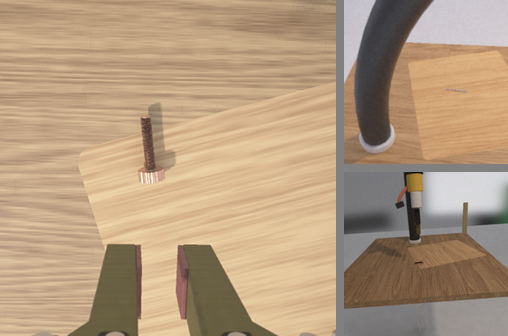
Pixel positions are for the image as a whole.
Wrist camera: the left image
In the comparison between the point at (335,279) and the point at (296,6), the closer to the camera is the point at (296,6).
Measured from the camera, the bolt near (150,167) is 276mm away.
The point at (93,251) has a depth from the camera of 303mm.
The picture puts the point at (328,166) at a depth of 299mm.
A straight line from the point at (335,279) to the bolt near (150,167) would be 178mm long.
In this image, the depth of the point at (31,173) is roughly 283mm.
